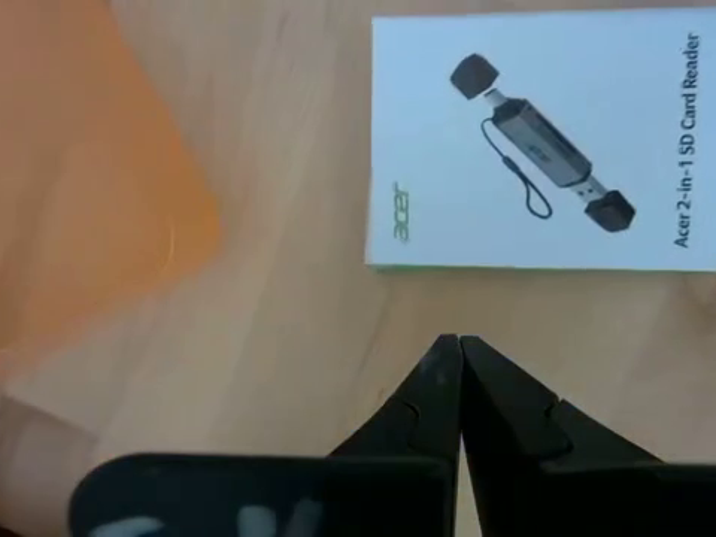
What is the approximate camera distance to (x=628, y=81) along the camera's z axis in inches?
5.73

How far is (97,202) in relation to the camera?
0.642ft

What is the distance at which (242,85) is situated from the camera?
18.4 centimetres

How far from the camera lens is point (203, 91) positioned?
187 mm

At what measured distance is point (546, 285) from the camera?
170 mm

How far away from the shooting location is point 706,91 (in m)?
0.142

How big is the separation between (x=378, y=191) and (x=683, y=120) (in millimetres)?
100

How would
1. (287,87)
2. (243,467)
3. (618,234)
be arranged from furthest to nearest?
(287,87), (618,234), (243,467)

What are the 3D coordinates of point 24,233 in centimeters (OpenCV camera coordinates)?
(-13.1, -1.4, 20.2)

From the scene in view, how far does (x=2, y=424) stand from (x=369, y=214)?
0.581 feet

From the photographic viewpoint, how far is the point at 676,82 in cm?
14.3

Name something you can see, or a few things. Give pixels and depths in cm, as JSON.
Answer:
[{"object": "white card box", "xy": [552, 142], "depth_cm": 15.0}]

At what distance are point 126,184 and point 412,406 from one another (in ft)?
0.542

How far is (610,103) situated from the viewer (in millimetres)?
147

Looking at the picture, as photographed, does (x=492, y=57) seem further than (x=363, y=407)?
No

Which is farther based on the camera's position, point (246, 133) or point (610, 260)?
point (246, 133)

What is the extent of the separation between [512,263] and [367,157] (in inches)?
2.57

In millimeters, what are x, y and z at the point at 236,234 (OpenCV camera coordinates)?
(-46, -13, 188)
